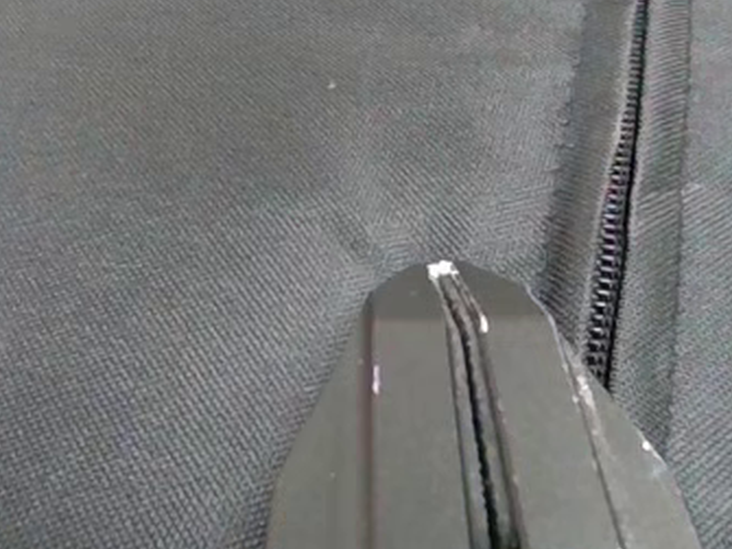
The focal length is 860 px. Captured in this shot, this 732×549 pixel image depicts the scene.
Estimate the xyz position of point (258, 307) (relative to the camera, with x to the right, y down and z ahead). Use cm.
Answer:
(-1.2, 0.3, 9.4)

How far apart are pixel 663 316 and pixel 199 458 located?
0.163 ft

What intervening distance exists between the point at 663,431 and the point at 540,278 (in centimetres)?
2.1

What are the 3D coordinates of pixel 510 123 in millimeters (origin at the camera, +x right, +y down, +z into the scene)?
(19, -20, 111)

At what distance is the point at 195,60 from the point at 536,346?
80 mm

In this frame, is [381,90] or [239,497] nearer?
[239,497]

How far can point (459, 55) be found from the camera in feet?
0.396

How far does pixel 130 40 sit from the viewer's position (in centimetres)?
12.9

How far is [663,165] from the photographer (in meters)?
0.104

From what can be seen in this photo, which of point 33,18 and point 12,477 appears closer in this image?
point 12,477

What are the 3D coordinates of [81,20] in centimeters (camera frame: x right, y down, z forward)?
(-4.6, -4.1, 13.5)

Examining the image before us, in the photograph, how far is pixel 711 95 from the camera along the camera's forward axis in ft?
0.370

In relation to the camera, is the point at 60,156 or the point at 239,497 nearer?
the point at 239,497

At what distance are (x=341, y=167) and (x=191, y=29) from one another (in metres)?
0.041

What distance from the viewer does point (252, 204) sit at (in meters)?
0.103

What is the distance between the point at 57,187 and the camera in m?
0.108

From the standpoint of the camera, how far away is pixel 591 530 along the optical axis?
0.169ft

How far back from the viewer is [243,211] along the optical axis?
10.3 centimetres

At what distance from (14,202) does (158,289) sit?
0.086ft

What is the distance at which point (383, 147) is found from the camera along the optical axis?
0.358ft
